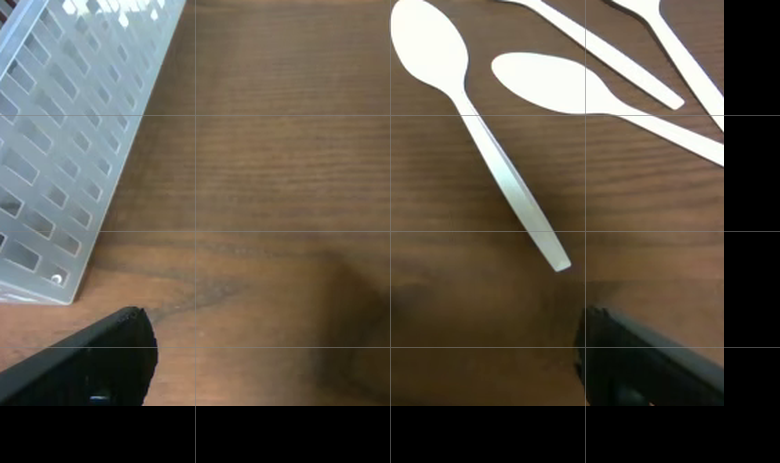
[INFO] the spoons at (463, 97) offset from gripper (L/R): right 56 mm
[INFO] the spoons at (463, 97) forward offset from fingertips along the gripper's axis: 164 mm
